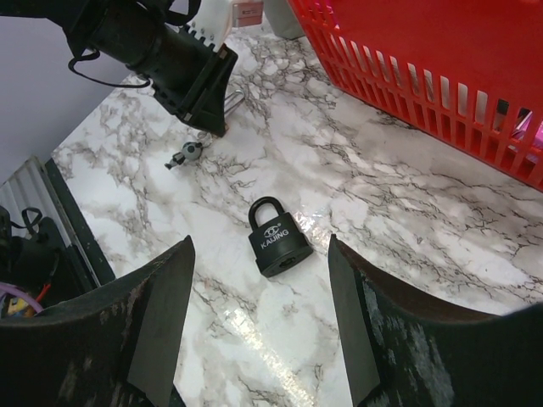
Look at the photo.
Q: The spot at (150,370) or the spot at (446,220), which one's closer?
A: the spot at (150,370)
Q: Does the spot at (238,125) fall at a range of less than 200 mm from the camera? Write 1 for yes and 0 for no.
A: 0
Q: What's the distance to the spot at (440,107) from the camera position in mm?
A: about 281 mm
